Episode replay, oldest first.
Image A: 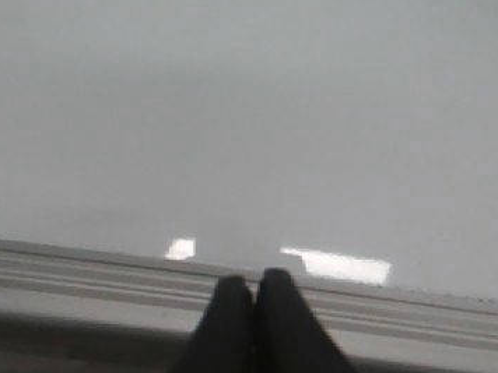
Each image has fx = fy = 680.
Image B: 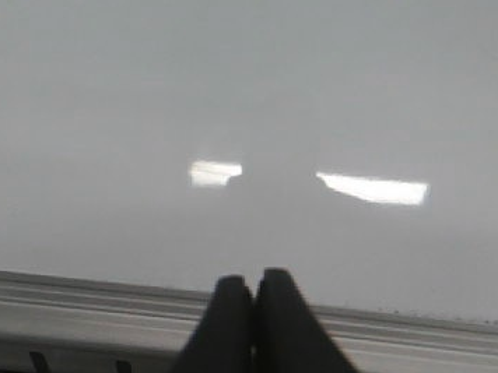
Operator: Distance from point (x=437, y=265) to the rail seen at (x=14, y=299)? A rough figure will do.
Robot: ~5 inches.
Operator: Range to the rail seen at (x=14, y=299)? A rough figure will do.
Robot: ~8 inches.
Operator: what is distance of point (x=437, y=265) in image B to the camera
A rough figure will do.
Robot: ~8 inches.
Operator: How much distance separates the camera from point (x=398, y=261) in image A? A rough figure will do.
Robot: ~7 inches.
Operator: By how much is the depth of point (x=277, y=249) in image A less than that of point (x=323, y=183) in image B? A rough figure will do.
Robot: 1 inch.
